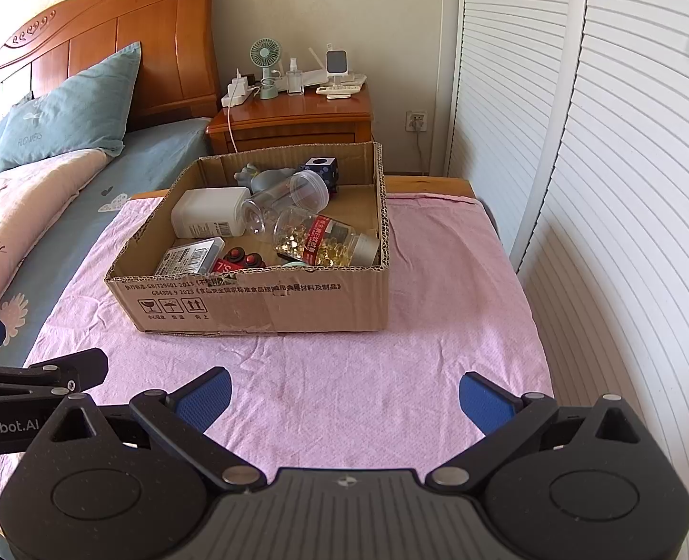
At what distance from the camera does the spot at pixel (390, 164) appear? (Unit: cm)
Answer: 143.8 cm, roughly.
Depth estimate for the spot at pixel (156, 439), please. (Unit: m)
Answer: I'd say 0.067 m.
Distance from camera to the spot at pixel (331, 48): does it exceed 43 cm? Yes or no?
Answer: Yes
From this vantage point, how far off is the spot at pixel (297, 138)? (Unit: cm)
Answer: I'd say 95.4 cm.
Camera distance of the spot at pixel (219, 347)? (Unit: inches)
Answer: The spot at pixel (219, 347) sits about 12.2 in away.
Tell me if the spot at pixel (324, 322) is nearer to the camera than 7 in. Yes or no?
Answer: No
